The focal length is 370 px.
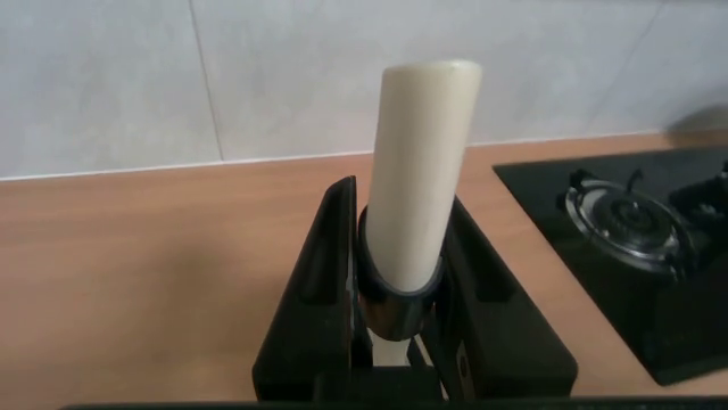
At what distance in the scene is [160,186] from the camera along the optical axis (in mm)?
589

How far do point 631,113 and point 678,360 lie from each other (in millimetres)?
631

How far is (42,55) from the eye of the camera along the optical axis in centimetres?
47.0

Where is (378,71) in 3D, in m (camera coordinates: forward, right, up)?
(0.611, 0.025, 0.227)

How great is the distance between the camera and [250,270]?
50.0cm

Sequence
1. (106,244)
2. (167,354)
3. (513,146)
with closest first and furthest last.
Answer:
(167,354)
(106,244)
(513,146)

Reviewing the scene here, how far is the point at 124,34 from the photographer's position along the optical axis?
0.48 meters

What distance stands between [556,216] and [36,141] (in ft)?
2.79

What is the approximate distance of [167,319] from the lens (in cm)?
43.6

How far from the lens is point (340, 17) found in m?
0.53

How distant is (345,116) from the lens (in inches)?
25.94

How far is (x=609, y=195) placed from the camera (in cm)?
71.7

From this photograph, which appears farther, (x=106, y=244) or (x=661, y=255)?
(x=661, y=255)

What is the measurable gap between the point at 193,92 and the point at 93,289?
0.997 feet

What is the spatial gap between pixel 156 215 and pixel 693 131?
52.73 inches

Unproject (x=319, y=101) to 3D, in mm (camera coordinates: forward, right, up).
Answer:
(624, -74, 180)

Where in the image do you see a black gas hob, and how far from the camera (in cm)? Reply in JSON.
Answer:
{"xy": [637, 251], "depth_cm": 62.6}

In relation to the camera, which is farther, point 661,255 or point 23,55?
point 661,255
